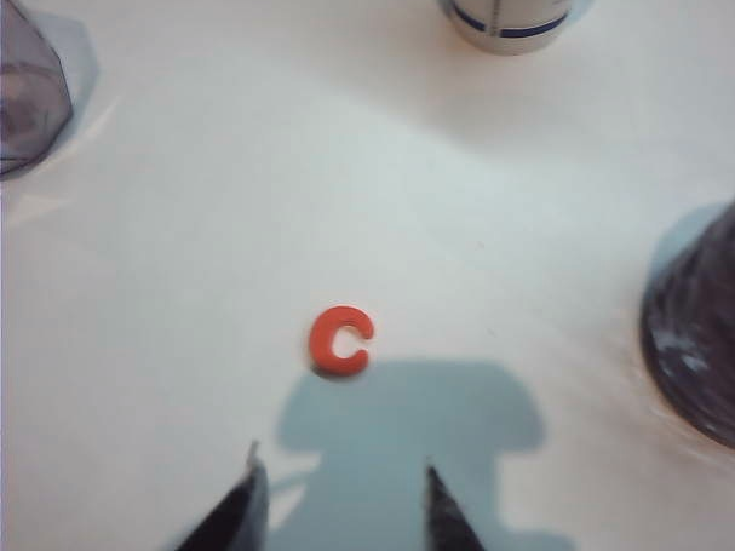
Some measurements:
In the camera on the hand, the white paper cup is how much up or down from the gripper center line? Give it in centimeters.
You need 5.1 cm up.

For alignment with the dark holder seen at (x=708, y=308), would you move the gripper left or right?
Easy: right.

Need the left-right offset of the white paper cup wrt the fingertips. Give it in centimeters.
Just about 4.9 cm right.

